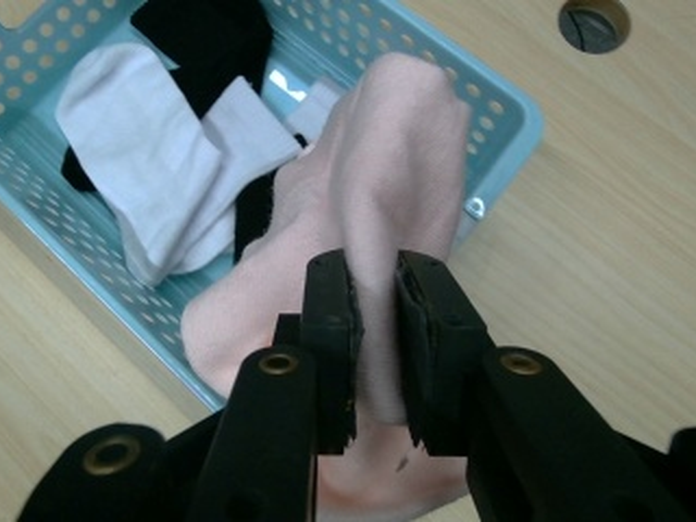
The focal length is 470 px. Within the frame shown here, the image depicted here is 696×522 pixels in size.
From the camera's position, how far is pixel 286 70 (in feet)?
1.063

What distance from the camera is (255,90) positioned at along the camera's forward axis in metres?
0.316

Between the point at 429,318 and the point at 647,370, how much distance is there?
0.893 feet

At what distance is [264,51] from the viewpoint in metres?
0.319

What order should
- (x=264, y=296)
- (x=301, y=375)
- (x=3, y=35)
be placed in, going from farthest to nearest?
(x=3, y=35)
(x=264, y=296)
(x=301, y=375)

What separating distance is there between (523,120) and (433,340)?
0.189 metres

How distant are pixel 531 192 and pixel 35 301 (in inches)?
13.00

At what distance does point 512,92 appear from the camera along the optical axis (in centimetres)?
23.3

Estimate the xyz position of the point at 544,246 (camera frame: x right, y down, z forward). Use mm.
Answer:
(124, -9, 303)

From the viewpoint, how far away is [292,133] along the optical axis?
0.310 m

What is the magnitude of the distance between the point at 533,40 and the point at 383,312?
30.8 centimetres

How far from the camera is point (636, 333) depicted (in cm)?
29.4

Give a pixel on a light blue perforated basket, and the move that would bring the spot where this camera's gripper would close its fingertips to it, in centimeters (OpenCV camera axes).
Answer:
[9,88], offset (-22.6, -12.2, 18.6)

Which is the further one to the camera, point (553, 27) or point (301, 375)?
point (553, 27)

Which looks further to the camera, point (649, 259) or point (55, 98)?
point (55, 98)

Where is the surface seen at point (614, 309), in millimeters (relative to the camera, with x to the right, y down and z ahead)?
(164, 30, 296)

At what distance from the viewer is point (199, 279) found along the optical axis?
29.8cm

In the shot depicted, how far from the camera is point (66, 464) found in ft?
0.178
